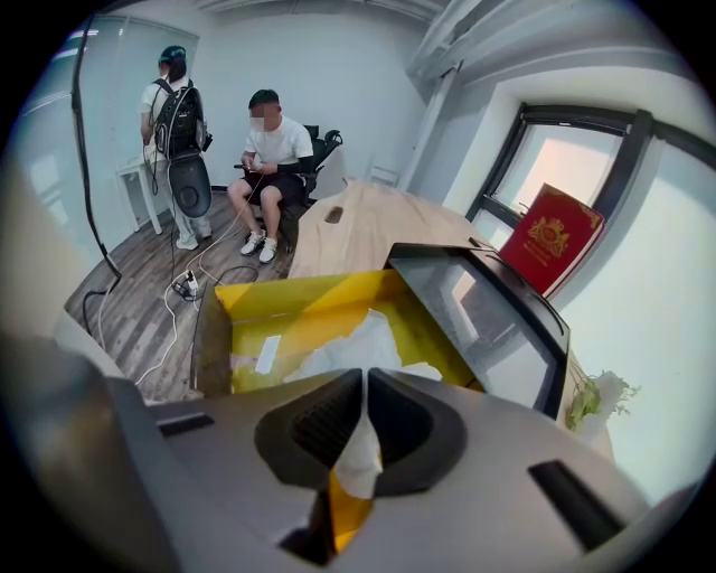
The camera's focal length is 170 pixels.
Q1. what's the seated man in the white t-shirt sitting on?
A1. a black chair

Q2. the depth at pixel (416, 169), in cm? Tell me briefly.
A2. Judging by eye, pixel (416, 169) is 164.2 cm from the camera.

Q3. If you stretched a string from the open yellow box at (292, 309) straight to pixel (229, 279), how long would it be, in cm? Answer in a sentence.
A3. The distance of the open yellow box at (292, 309) from pixel (229, 279) is about 118.8 cm.

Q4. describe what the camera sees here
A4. A fisheye gripper view of an open box with a yellow interior and white paper inside, by a wooden table, with two people in the background of a white room with a gray wood-look floor.

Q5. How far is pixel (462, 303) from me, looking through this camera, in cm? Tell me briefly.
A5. Judging by eye, pixel (462, 303) is 15.5 cm from the camera.

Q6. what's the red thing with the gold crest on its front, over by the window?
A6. It looks like a red hardcover book or folder with a gold emblem.

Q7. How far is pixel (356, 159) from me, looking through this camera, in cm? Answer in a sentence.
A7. From the viewpoint of this photo, pixel (356, 159) is 187.5 cm away.

